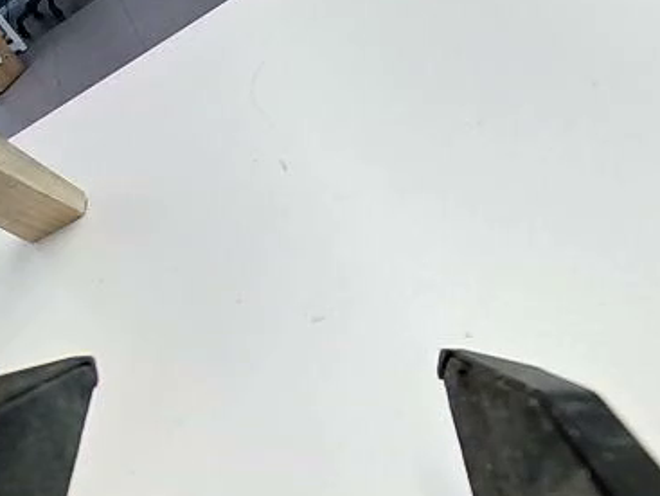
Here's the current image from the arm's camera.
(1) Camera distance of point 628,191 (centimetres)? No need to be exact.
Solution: Looks like 18 centimetres.
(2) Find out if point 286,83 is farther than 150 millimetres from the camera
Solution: yes
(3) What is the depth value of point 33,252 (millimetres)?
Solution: That's 293 millimetres.
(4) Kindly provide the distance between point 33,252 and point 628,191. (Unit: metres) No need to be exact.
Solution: Just about 0.28 metres.
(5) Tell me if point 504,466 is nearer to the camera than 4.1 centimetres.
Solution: no
